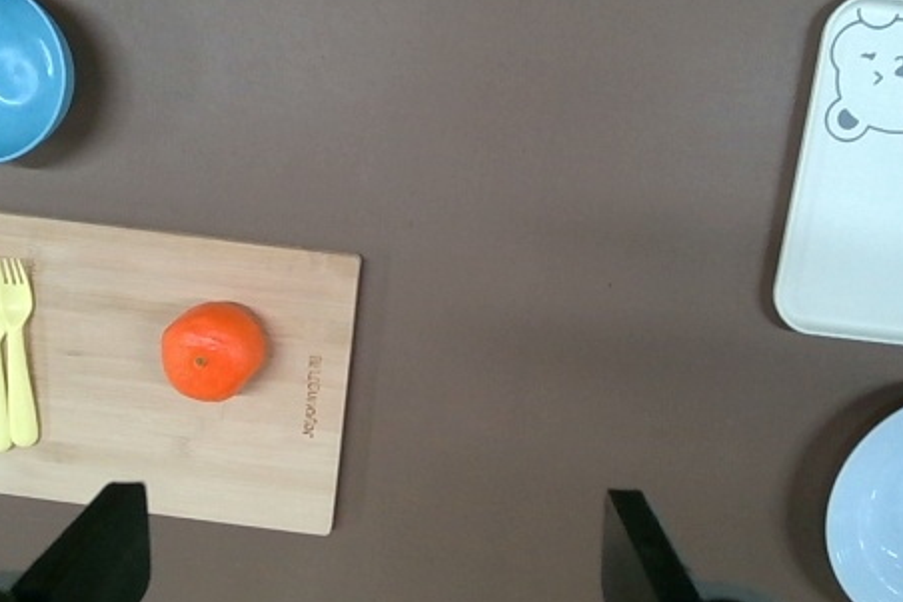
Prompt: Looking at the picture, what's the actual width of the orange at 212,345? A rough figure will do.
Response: My estimate is 8 cm.

